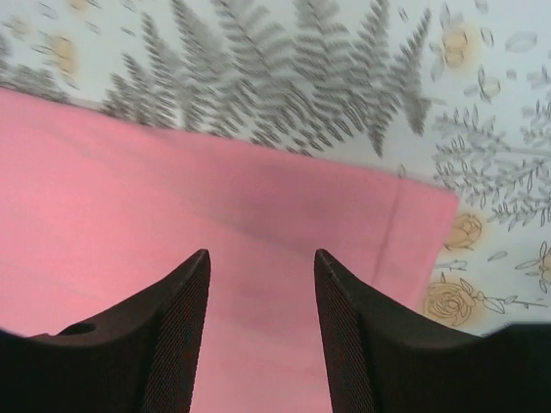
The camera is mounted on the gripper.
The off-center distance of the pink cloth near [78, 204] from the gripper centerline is 0.10 m to the left.
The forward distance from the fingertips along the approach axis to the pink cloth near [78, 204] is 0.06 m.
